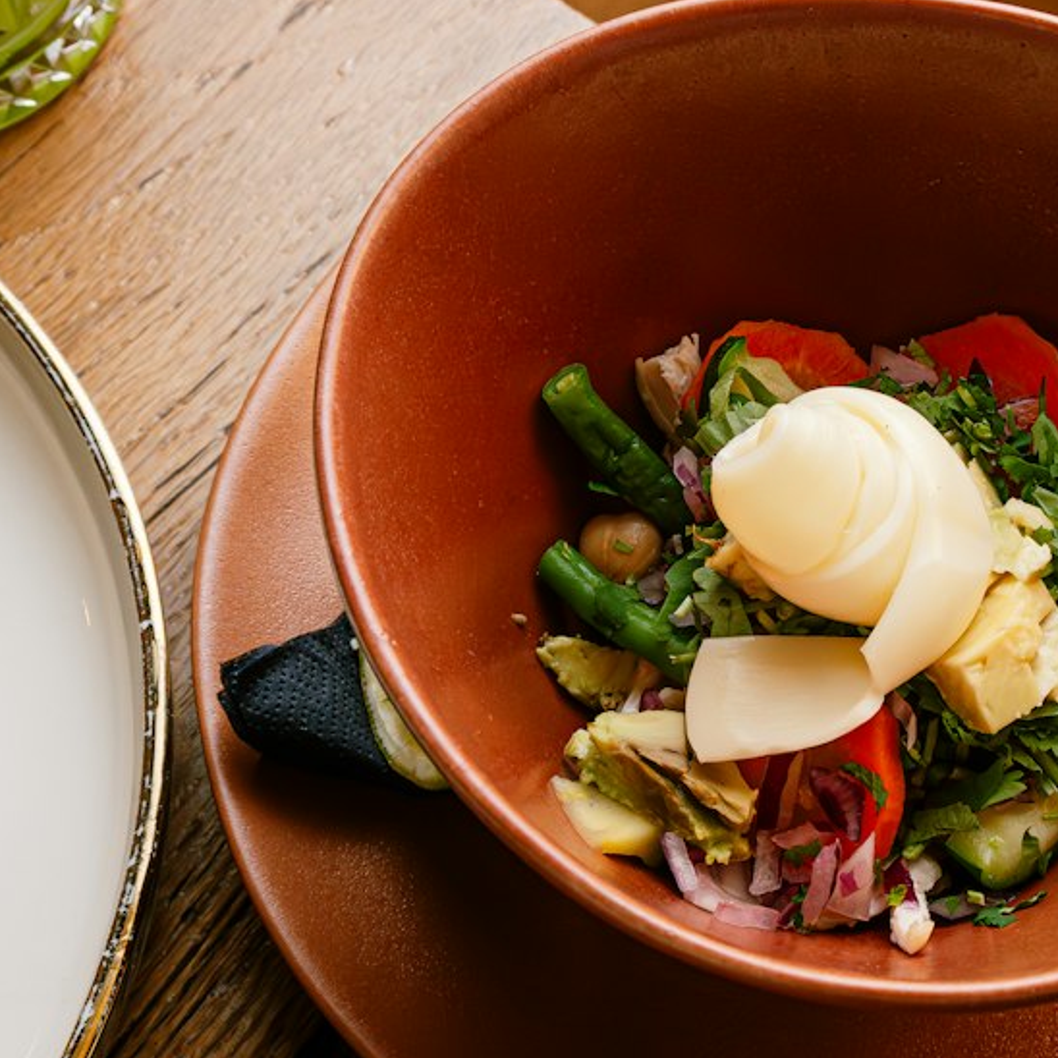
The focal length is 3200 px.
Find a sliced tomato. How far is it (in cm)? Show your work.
Location: (790, 356)
Opposite edges: (705, 356), (863, 360)
Size in pixels = √((863 - 705)² + (360 - 356)²) = 158 px
Physical size ≈ 3.1 cm
Distance from the camera = focal length · physical size / size in pixels = 3200 · 3.1 / 158 = 62.8 cm
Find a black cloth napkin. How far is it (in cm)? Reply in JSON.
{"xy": [338, 709], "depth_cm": 56.4}
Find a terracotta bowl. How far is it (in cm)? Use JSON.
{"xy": [896, 250], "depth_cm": 62.2}
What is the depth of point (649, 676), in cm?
58.8
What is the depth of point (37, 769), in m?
0.59
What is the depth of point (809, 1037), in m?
0.57
